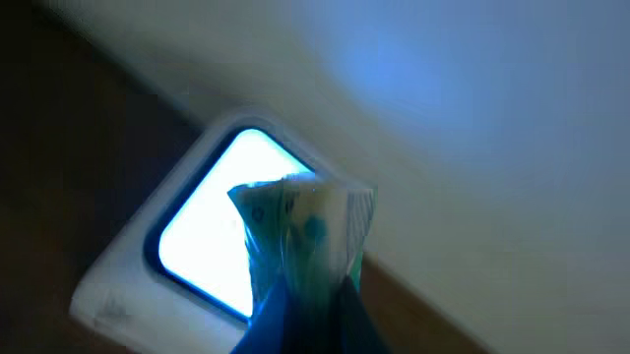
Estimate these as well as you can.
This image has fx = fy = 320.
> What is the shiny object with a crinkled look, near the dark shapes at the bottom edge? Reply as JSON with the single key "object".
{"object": "packet"}
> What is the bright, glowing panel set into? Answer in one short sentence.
It is set into a pale, rounded frame or casing.
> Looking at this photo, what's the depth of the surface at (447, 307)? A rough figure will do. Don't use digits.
thirty-two centimetres
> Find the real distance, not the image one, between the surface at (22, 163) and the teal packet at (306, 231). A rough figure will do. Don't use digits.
eighteen centimetres
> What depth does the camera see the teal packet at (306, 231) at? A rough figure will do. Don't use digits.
eight centimetres
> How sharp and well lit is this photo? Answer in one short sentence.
The photo is blurry and mostly dim, with one overexposed bright area.
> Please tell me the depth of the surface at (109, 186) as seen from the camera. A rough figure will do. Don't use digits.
nineteen centimetres
